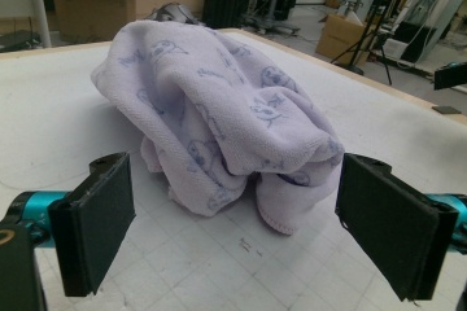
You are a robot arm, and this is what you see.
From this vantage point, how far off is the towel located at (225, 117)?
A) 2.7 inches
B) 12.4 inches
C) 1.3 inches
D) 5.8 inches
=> D
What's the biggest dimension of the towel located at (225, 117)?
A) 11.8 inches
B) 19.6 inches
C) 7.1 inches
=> C
